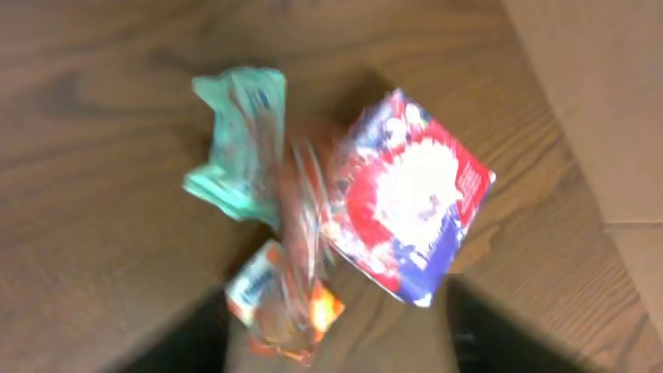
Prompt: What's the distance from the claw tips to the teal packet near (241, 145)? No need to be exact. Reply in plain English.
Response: About 16 cm.

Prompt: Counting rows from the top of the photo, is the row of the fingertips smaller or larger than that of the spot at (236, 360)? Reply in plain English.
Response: The row number is smaller for the fingertips.

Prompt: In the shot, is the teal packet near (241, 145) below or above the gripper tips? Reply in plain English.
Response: In the shot, the teal packet near (241, 145) is above the gripper tips.

